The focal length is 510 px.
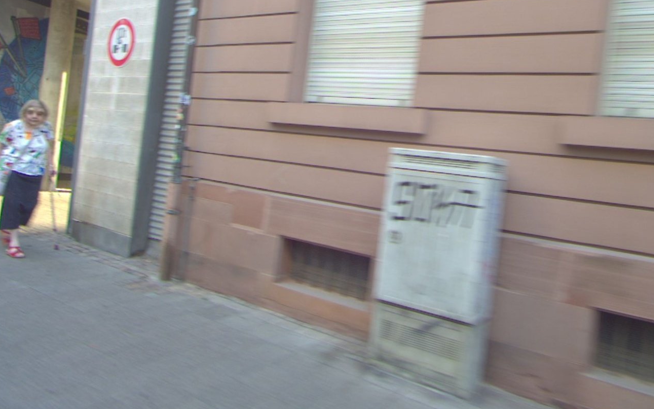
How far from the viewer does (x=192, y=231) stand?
547cm

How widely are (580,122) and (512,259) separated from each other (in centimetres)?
99

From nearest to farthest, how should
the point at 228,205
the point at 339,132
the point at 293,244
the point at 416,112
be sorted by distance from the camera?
the point at 416,112 → the point at 339,132 → the point at 293,244 → the point at 228,205

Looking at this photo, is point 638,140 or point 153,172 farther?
point 153,172

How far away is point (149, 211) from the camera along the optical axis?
6.37 m

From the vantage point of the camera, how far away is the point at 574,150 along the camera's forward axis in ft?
10.5

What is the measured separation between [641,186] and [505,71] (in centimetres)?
118

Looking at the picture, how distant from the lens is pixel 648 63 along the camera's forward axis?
3.13 meters

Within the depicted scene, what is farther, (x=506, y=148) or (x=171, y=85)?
(x=171, y=85)

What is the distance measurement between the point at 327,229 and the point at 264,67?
169 cm

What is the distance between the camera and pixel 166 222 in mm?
5727

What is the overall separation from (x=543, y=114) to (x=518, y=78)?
0.31 meters

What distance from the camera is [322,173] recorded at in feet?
14.7

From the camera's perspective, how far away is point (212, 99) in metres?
5.42

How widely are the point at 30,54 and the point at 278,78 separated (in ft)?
32.4

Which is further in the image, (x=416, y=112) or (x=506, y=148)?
(x=416, y=112)

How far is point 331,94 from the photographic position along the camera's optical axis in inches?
187

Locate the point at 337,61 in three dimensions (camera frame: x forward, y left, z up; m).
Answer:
(4.72, -0.11, 1.28)

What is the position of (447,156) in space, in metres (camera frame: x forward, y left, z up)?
(3.43, -0.84, 0.32)

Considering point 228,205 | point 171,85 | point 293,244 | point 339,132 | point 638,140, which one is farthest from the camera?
point 171,85

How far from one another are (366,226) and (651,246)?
205 centimetres

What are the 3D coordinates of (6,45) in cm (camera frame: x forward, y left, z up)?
(1189, 691, 335)

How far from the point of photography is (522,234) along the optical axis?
339cm
